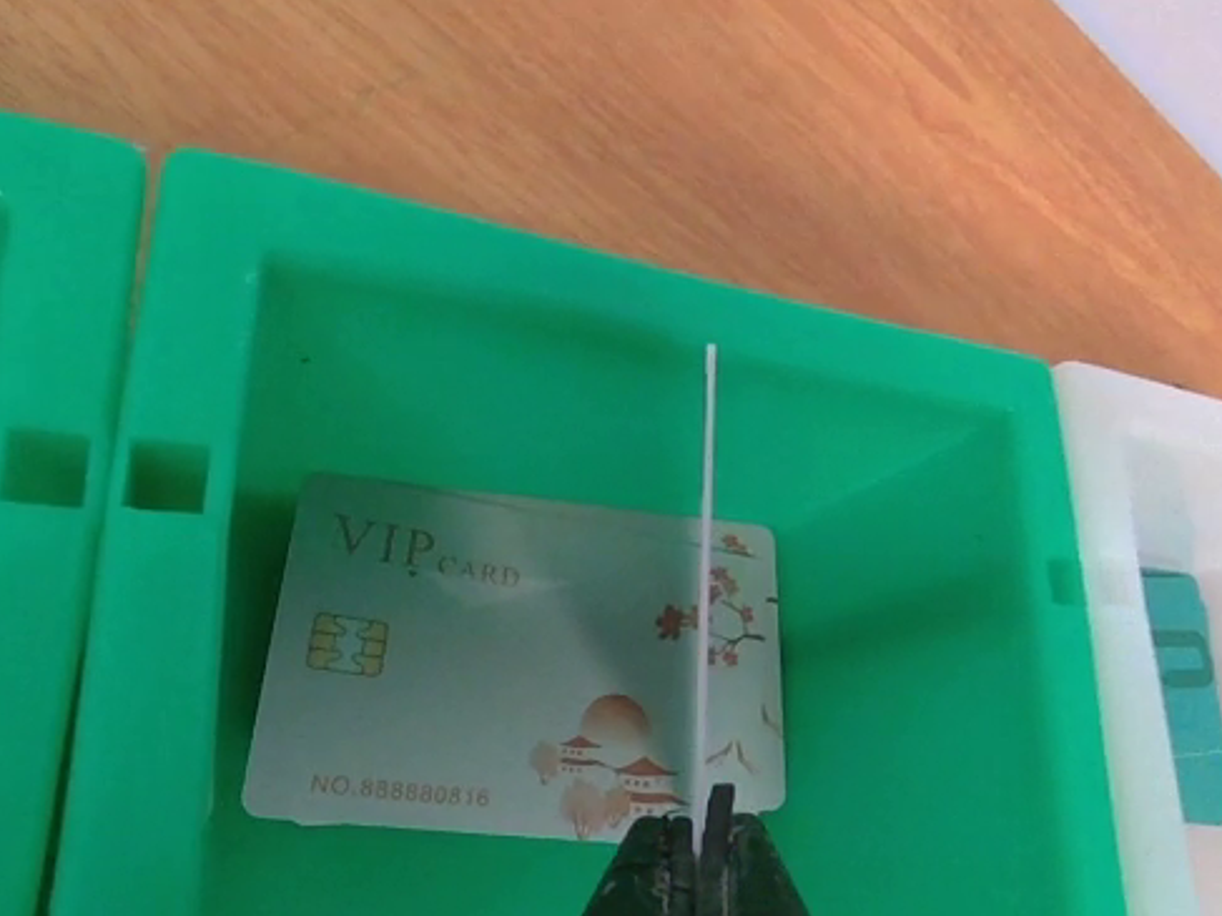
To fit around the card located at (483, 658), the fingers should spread 6 cm.
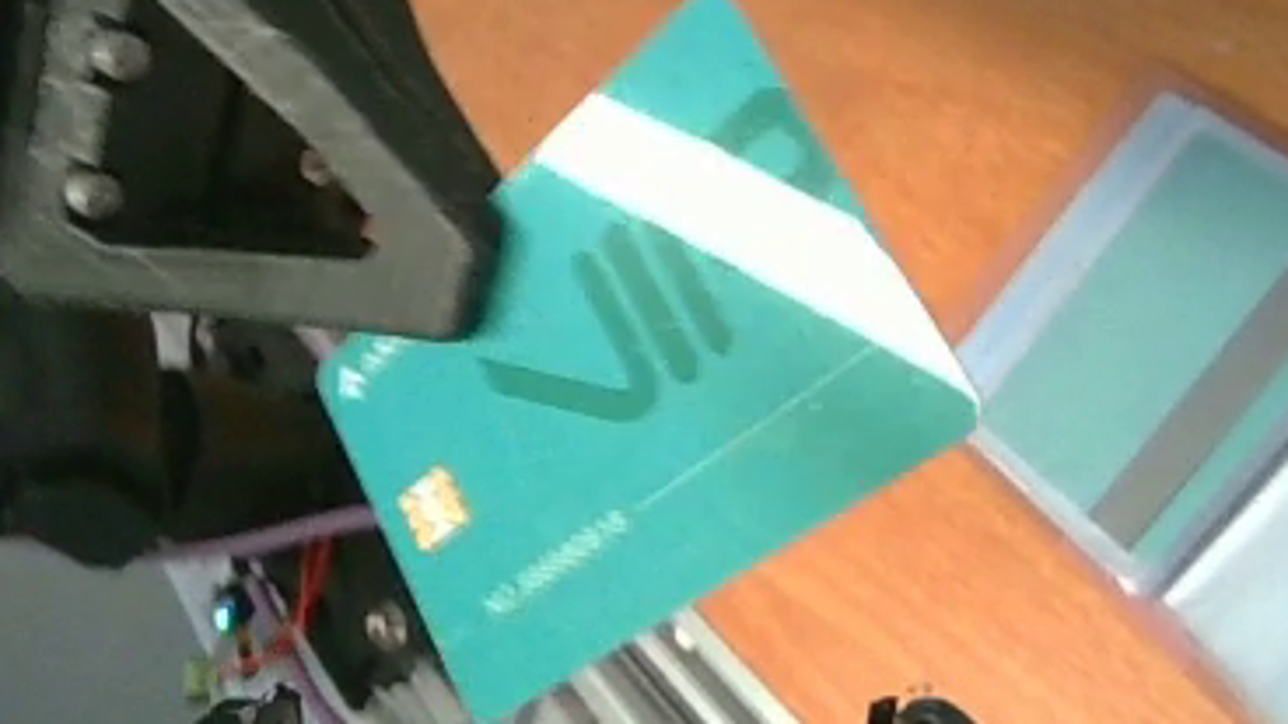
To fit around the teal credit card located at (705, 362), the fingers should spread 5 cm.
